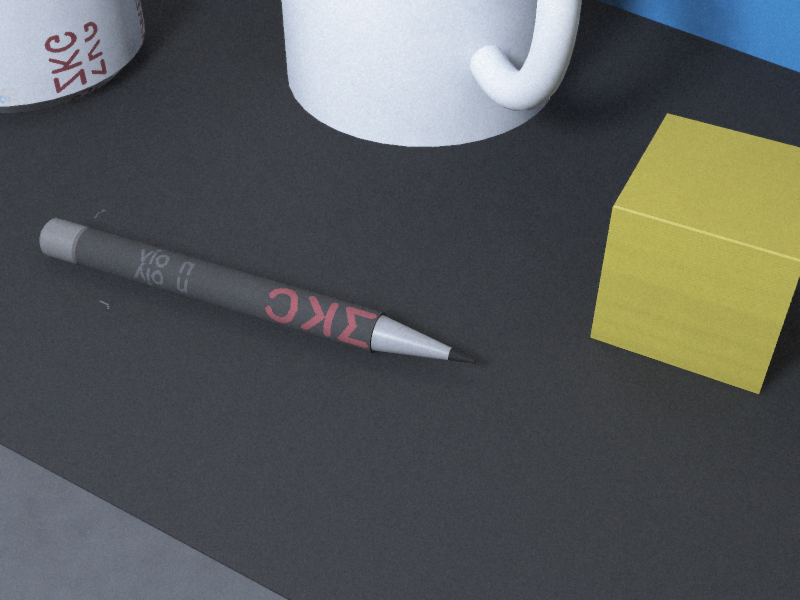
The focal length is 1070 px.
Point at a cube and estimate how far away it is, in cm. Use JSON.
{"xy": [703, 252], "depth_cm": 21.5}
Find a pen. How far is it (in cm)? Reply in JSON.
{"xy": [239, 291], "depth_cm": 24.3}
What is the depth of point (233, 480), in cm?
21.5
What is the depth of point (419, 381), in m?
0.234
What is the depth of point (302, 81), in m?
0.306
